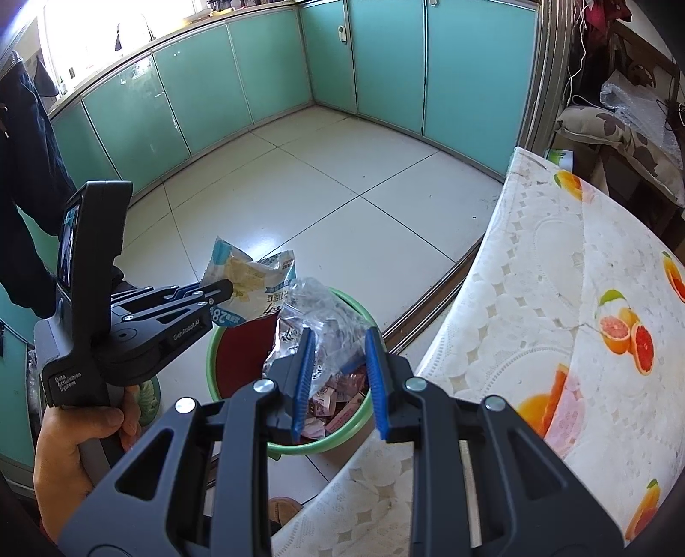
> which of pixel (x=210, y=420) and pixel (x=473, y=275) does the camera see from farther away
Pixel (x=473, y=275).
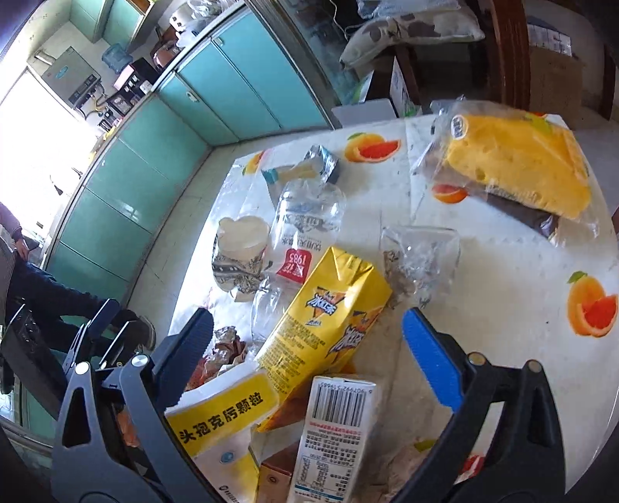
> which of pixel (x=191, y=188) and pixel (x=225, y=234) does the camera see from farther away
Pixel (x=191, y=188).
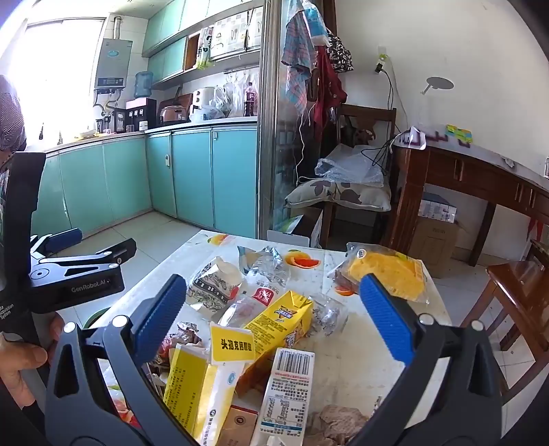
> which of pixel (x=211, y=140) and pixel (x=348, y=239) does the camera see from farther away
Pixel (x=348, y=239).
